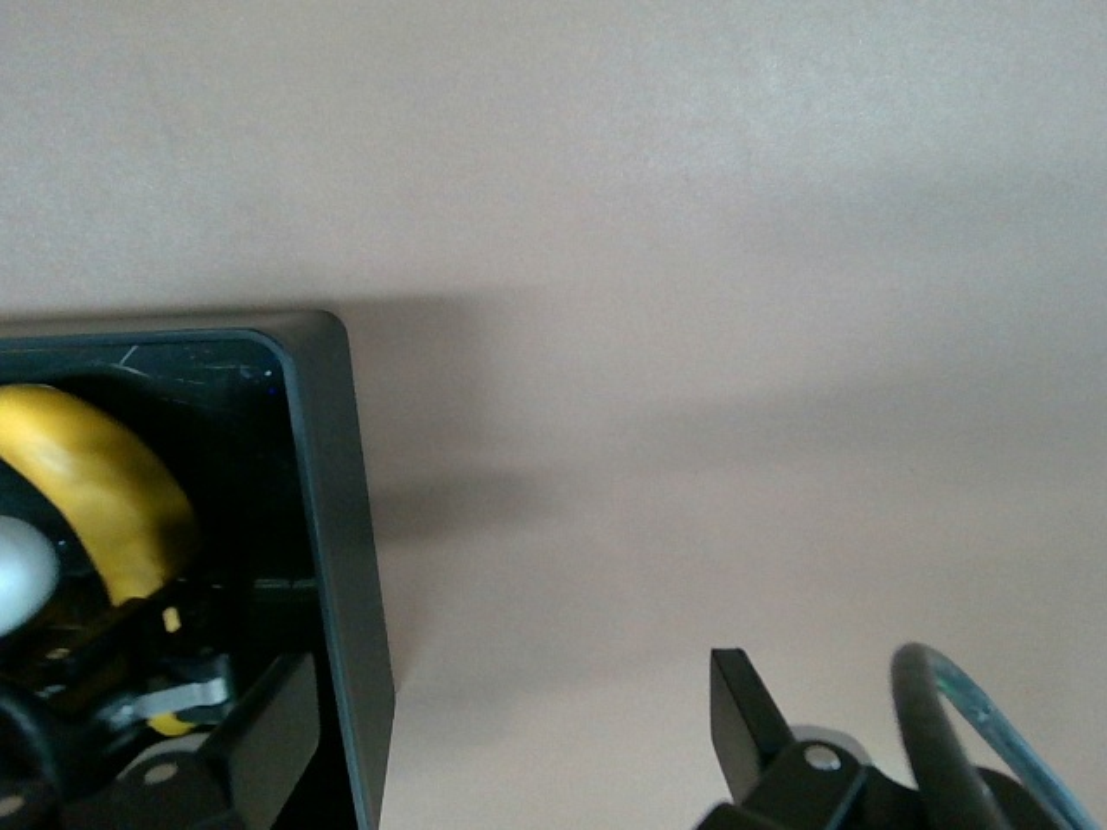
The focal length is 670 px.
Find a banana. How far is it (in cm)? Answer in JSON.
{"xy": [125, 505], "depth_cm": 25.6}
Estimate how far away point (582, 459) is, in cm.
32.2
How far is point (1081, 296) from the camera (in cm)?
30.9
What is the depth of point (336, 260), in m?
0.286
